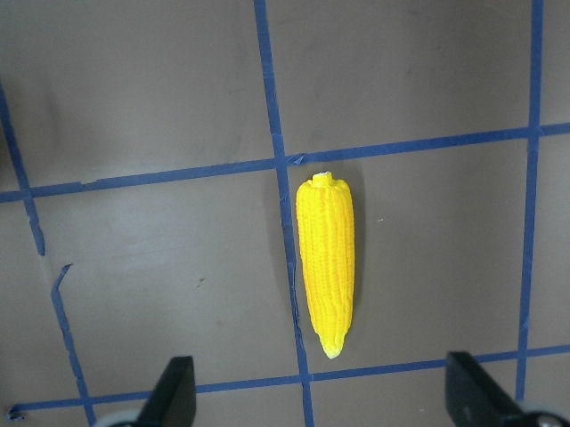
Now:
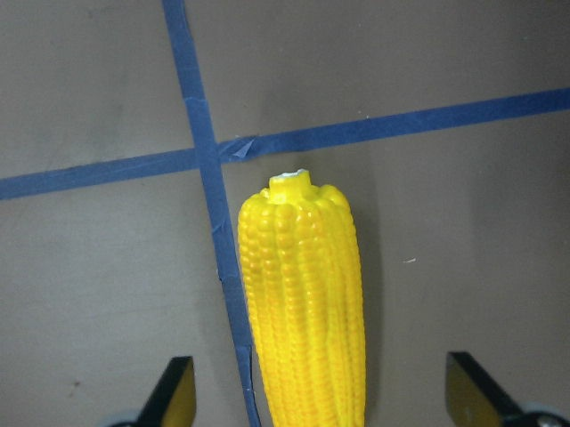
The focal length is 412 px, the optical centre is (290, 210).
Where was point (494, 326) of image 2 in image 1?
[425, 257]
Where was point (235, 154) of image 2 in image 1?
[294, 162]
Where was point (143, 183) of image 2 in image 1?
[247, 175]
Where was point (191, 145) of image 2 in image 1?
[273, 156]
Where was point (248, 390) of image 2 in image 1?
[292, 287]
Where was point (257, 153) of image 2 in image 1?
[305, 162]
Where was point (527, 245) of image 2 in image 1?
[442, 214]
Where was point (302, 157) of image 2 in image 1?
[327, 164]
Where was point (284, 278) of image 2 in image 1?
[319, 221]
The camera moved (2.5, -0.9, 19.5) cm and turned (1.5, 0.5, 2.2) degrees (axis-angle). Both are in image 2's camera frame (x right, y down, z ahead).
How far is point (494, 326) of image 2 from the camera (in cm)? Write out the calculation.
Match in image 1: (425, 257)
Lens distortion: small
Without the rotation = (425, 257) rotated by (-1.5, -0.5, -2.2) degrees = (423, 263)
Parallax in x = 423 - 494 = -71 px
Pixels from centre = 423 - 290 = 133 px
Depth = (focal length * move right - pixels from centre * move ahead) / parallax = (412 * 2.5 - 133 * 19.5) / (-71) = (1030 - 2593.5) / (-71) = -1563.5 / (-71) = 22.0 cm
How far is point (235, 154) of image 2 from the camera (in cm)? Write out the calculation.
Match in image 1: (294, 162)
Lens distortion: small
Without the rotation = (294, 162) rotated by (-1.5, -0.5, -2.2) degrees = (289, 173)
Parallax in x = 289 - 235 = 54 px
Pixels from centre = 289 - 290 = -1 px
Depth = (focal length * move right - pixels from centre * move ahead) / parallax = (412 * 2.5 - (-1) * 19.5) / 54 = (1030 - (-19.5)) / 54 = 1049.5 / 54 = 19.4 cm
